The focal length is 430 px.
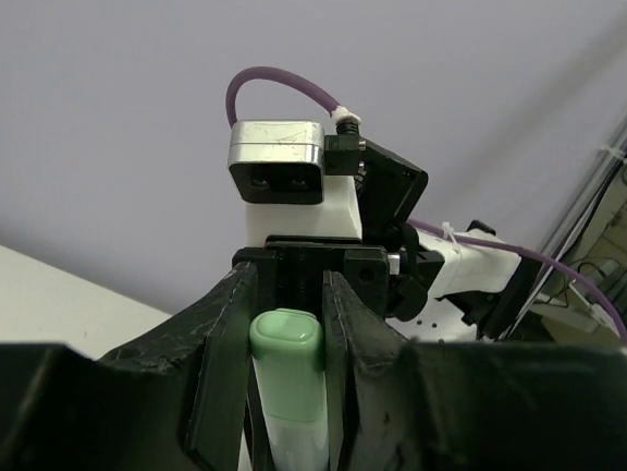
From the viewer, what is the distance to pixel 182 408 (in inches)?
2.43

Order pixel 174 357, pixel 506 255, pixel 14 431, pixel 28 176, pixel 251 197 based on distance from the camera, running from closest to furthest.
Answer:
pixel 14 431, pixel 174 357, pixel 251 197, pixel 506 255, pixel 28 176

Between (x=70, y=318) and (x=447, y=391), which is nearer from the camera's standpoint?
(x=447, y=391)

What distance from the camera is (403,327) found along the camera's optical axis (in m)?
0.536

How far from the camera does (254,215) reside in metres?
0.220

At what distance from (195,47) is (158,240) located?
340mm

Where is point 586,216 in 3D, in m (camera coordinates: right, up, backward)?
(0.414, 0.029, -0.650)

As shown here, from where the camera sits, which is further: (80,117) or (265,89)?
(80,117)

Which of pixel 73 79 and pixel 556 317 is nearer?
pixel 73 79

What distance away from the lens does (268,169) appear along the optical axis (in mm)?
187

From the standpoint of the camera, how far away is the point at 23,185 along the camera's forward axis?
77.1cm

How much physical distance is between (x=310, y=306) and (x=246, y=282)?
0.306ft

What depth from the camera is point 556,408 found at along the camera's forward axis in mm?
32

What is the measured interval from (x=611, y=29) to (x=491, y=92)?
6.35 inches

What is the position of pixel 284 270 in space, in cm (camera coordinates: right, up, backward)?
(-1.4, -1.7, -21.1)

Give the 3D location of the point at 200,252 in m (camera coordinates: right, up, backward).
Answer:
(-0.206, -0.031, -0.776)

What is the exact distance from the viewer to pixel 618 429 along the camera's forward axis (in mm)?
31

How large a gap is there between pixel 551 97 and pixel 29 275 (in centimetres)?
88.6

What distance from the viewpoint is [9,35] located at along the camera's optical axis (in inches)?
26.58

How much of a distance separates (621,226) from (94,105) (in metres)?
3.962

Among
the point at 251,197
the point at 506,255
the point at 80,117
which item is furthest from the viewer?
the point at 80,117

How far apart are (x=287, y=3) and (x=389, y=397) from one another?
0.664 metres

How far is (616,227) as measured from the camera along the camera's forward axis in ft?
11.424
